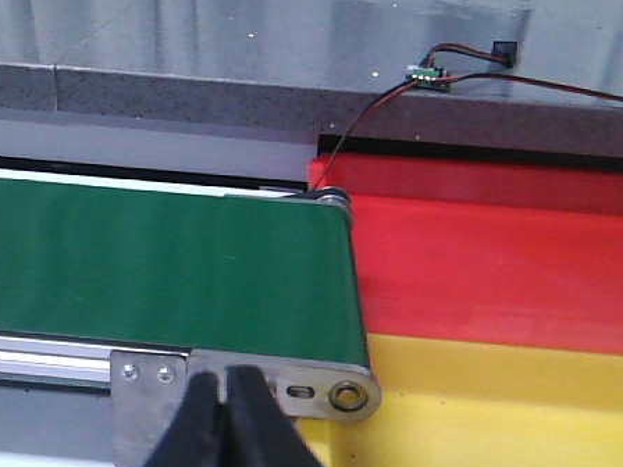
Along the camera's viewing axis, the yellow tray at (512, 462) is 0.33 m out.
Aligning the TCP with the yellow tray requires a shift to the right.
In this image, the depth of the green conveyor belt is roughly 0.34 m.
To aim directly at the yellow tray, the end effector must shift, in its own camera frame, down.
